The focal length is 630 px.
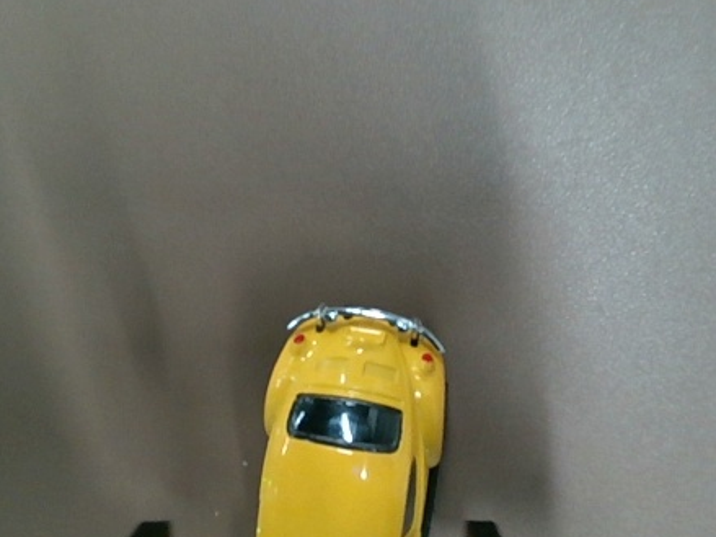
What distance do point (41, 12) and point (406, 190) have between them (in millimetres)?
111

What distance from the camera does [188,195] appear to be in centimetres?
17.6

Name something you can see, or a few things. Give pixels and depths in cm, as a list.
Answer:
- car (344, 495): 13.9 cm

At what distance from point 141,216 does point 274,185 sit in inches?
1.57

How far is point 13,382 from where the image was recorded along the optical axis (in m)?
0.19

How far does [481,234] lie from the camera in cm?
16.5

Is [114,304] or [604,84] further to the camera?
[114,304]

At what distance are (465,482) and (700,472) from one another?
61mm

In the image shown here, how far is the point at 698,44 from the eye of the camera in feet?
0.50

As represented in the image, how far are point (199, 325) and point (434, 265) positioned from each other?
6.9 cm

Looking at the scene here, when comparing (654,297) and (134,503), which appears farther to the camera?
(134,503)

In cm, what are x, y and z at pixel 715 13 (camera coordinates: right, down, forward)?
(8.4, -6.0, 15.1)

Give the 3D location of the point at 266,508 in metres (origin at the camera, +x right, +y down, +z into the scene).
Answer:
(-0.021, 0.055, 0.143)

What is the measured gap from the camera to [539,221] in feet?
0.53

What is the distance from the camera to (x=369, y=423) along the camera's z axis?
0.14m

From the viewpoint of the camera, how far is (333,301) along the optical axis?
173 millimetres

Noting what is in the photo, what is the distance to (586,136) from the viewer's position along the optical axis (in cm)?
15.8
